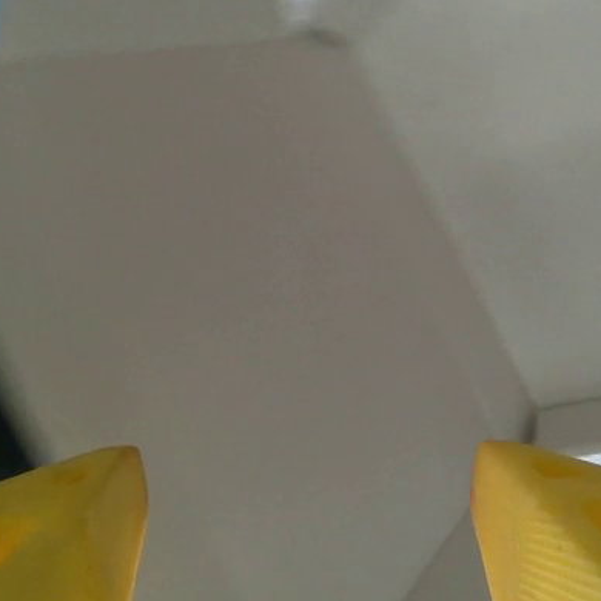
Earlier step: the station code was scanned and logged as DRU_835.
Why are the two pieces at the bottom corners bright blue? They're yellow, not blue.
How far am I from the point at pixel (236, 261), measured at the fingertips? Answer in cm. Leave out the unit. 9.2
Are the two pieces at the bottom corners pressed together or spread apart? They are spread apart, with a wide gap between them.
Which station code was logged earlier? The station code logged earlier was DRU_835.
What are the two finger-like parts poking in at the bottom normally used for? Gripping and picking things up.
